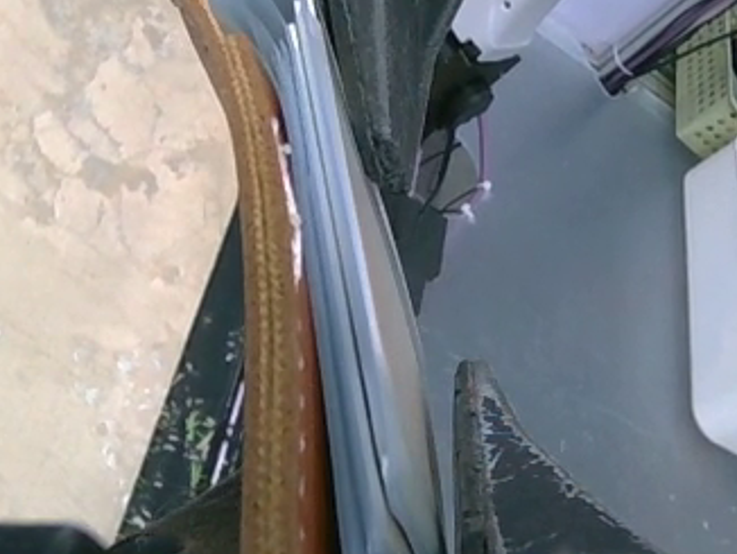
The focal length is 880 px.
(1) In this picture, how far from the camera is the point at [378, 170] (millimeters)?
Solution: 114
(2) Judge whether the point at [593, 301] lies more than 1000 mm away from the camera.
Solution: no
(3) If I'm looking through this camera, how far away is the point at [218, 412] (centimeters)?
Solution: 54.0
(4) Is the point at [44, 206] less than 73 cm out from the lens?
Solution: yes
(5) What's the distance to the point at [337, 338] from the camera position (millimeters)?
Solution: 78
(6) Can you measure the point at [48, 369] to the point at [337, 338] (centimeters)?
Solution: 45.1
